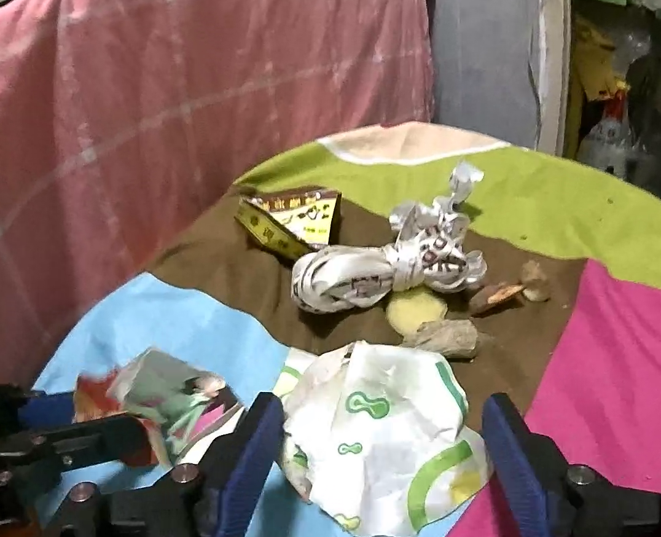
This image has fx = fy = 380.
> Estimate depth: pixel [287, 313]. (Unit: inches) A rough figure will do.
Estimated at 7in.
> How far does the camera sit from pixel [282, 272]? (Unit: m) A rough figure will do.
0.22m, roughly.
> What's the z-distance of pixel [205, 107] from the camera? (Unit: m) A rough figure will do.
0.31m from the camera.
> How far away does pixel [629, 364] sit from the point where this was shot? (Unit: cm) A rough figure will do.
It's about 13cm away.
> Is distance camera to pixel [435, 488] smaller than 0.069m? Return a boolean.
False
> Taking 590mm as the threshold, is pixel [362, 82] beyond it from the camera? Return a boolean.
False
